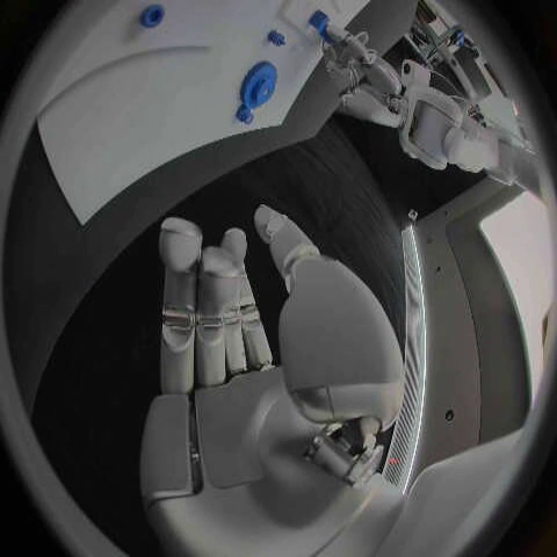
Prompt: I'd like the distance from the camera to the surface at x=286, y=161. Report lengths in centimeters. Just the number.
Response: 96.2

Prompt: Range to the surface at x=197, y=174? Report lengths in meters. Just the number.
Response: 0.228

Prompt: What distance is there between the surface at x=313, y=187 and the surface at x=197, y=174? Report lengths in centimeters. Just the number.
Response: 100.7

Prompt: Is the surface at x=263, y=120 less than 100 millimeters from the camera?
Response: Nope.

